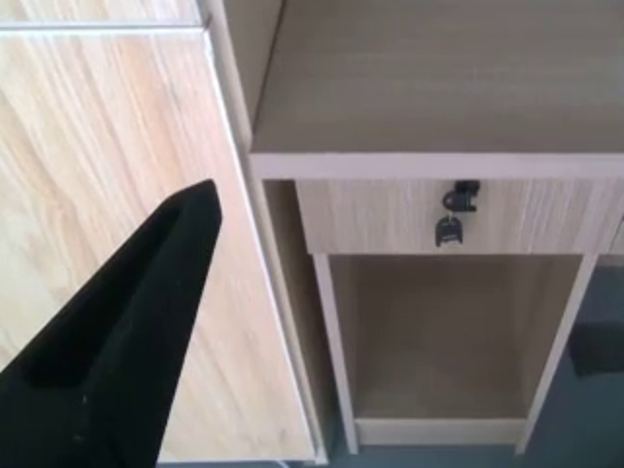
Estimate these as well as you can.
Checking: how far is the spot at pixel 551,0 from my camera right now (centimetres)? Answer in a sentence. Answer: In camera coordinates, the spot at pixel 551,0 has a depth of 61.0 cm.
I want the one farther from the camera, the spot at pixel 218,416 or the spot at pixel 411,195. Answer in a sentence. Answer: For the spot at pixel 218,416 versus the spot at pixel 411,195, the deeper object is the spot at pixel 218,416.
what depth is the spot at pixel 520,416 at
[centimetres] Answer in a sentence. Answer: The camera sees the spot at pixel 520,416 at a depth of 92.5 cm.
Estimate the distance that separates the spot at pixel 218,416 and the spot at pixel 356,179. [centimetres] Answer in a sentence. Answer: In the real scene, the spot at pixel 218,416 and the spot at pixel 356,179 are separated by 47.9 cm, point to point.
